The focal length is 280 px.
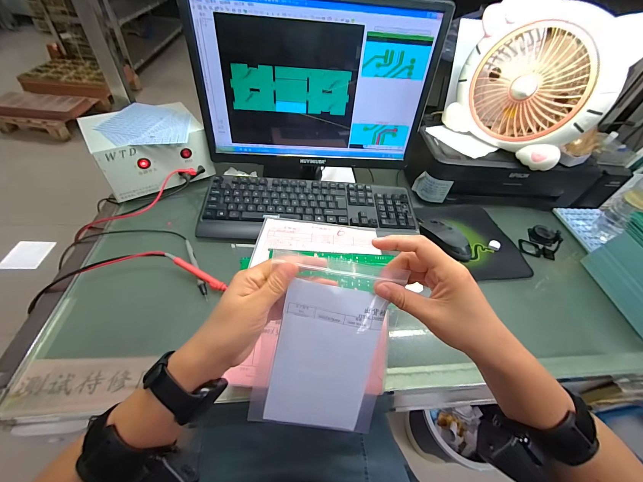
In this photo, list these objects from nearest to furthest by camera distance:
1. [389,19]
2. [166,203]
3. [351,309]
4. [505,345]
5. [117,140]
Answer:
[505,345], [351,309], [389,19], [117,140], [166,203]

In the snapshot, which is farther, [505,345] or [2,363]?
[2,363]

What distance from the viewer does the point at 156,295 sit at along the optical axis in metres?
0.479

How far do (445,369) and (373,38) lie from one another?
0.550m

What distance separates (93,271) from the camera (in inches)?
16.81

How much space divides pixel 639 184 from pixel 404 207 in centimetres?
46.1

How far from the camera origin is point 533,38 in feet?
1.821

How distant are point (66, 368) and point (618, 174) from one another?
3.556ft

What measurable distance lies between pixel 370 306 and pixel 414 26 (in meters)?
0.482

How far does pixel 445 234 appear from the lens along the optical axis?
55.2 cm

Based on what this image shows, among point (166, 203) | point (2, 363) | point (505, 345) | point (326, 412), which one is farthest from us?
point (166, 203)

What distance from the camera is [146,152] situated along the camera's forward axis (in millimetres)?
532

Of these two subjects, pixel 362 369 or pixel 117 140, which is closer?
pixel 362 369

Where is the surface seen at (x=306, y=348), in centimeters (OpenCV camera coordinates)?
(-1.6, 11.4, 29.3)

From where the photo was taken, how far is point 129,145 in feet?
1.650

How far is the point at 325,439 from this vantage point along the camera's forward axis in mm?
523

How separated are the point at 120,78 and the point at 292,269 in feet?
2.015

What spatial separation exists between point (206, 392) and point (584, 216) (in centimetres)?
86.9

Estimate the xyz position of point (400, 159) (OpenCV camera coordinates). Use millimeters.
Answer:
(178, -185, 627)

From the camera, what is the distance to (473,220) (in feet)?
2.094

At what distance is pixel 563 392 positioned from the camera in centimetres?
24.5

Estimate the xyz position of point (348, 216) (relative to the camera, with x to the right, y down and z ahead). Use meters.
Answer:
(0.055, -0.049, 0.563)

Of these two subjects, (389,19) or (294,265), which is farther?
(389,19)
